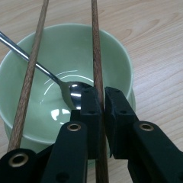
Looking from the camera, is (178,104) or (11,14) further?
(11,14)

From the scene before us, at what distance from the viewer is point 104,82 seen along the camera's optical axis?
7.60 inches

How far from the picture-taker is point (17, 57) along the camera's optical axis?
0.16m

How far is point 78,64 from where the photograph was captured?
201mm

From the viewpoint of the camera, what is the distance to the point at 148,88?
0.21 meters

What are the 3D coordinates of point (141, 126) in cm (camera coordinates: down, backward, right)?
(1.5, -7.3, 2.2)

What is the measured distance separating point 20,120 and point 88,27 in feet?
0.36

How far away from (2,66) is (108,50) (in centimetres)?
10.3

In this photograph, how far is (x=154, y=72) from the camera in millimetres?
223

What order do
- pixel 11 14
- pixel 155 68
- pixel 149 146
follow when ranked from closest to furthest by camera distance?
pixel 149 146, pixel 155 68, pixel 11 14

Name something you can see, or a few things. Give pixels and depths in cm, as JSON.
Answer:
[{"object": "metal spoon", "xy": [17, 49], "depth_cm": 15.7}, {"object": "brown wooden chopstick", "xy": [96, 57], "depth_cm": 11.6}, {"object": "pale green bowl", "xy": [68, 46], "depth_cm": 18.7}]

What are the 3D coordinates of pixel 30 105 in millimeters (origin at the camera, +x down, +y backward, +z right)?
(15, -177, -67)

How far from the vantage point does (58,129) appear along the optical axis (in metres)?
0.18

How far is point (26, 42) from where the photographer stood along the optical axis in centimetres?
16.6

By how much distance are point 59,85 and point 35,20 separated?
0.511ft

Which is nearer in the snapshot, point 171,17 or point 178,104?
point 178,104

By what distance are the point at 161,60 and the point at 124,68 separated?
10.6cm

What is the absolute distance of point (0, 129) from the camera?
0.19 metres
